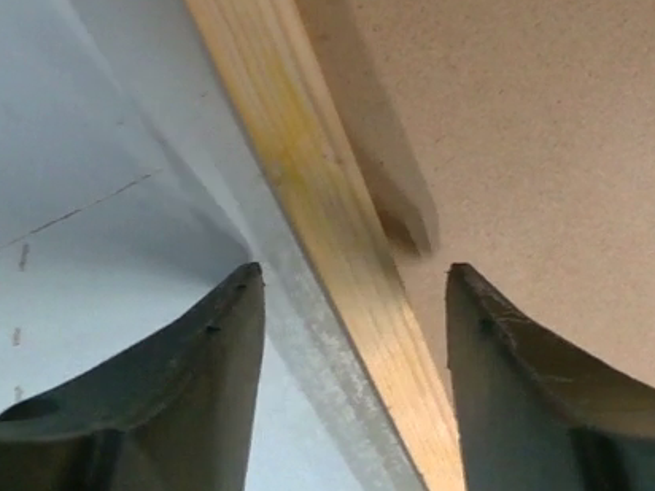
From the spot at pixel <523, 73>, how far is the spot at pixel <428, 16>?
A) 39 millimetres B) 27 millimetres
B) 27 millimetres
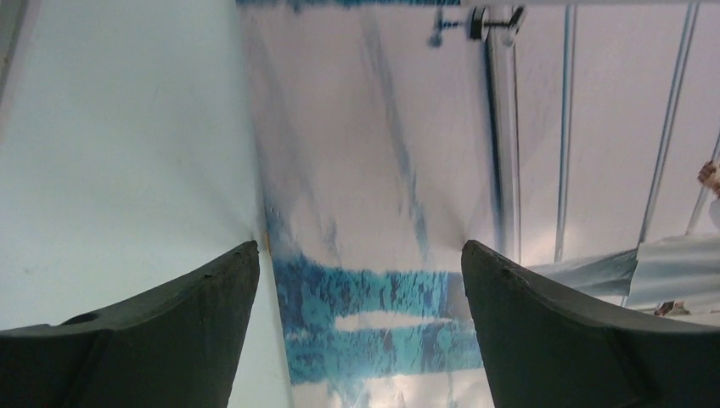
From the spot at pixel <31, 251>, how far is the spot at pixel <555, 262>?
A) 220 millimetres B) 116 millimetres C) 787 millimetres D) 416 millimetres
A) 220 millimetres
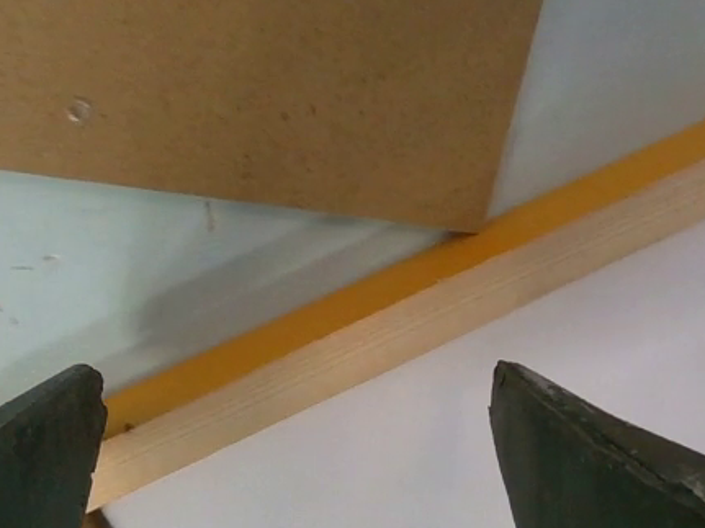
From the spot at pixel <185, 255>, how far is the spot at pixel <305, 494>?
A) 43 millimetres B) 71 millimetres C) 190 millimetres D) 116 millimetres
B) 71 millimetres
